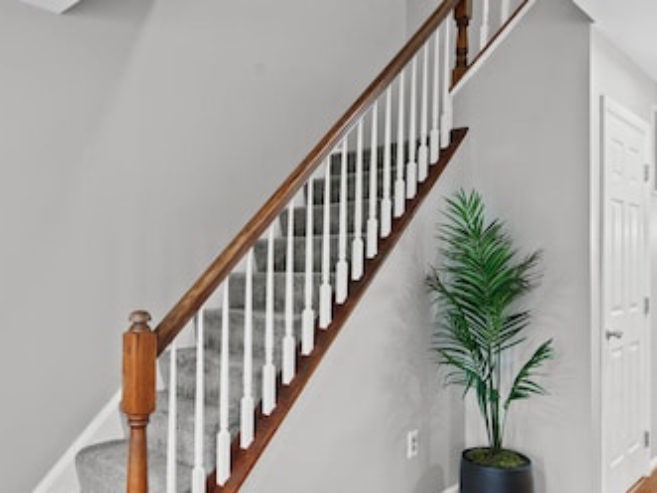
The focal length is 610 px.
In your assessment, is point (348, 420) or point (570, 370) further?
point (570, 370)

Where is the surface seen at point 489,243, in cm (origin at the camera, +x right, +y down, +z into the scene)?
(76, -1, 309)

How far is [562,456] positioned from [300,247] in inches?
68.6

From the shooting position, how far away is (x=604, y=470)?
3.29m

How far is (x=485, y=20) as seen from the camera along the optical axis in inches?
144

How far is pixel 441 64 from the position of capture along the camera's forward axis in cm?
377

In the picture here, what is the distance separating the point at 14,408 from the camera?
2489 millimetres

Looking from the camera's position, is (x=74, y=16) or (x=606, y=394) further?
(x=606, y=394)

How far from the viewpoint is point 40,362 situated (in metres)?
2.58

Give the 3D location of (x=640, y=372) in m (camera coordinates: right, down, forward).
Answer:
(1.82, 0.75, 3.85)

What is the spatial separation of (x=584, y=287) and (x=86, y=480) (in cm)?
256

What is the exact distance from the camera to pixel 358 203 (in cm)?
294

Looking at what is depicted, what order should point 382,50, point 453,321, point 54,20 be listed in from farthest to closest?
point 382,50
point 453,321
point 54,20

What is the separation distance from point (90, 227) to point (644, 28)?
287 cm

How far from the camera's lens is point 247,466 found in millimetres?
2155

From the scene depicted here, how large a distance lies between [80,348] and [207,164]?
1.23 meters

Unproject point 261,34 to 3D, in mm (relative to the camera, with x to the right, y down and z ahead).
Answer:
(-432, -1292, 3776)

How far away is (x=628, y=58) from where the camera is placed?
3716 millimetres

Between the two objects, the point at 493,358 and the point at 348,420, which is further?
the point at 493,358

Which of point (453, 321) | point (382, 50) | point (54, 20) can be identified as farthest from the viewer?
point (382, 50)

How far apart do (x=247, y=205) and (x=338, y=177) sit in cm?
75

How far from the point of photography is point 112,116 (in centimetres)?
287

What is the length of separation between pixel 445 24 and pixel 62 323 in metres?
2.60
